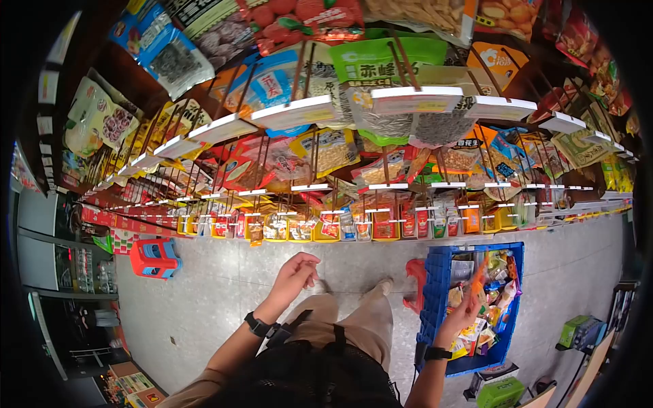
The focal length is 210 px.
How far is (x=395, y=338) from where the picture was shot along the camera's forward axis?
1339 millimetres

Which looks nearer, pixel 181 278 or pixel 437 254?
pixel 437 254

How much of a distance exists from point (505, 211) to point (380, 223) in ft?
3.055

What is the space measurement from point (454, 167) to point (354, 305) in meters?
1.264

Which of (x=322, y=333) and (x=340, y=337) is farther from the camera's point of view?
(x=322, y=333)

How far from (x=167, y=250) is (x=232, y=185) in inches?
77.56

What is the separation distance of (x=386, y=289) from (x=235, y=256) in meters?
1.346

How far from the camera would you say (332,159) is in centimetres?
65.1

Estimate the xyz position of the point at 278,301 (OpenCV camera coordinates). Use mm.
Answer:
(-103, 184, 379)

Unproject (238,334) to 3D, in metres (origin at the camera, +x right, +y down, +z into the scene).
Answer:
(-0.194, 0.266, 0.352)

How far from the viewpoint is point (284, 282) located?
1.292ft

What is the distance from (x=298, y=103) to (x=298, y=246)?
157.2 cm

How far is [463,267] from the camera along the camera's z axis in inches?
32.40

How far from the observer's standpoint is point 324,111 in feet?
0.613

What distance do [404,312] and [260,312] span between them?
1339 mm

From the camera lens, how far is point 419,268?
1260 millimetres

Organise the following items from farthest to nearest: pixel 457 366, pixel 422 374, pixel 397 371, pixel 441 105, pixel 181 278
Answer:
pixel 181 278 > pixel 397 371 > pixel 457 366 > pixel 422 374 > pixel 441 105

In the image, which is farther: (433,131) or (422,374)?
(422,374)

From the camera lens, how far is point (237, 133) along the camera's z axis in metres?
0.229

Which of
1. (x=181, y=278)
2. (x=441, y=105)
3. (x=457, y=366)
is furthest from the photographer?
(x=181, y=278)

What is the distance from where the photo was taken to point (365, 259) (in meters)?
1.468

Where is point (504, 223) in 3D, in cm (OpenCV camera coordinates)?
(120.3, 10.2, 107.5)

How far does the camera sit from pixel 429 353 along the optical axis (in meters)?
0.428
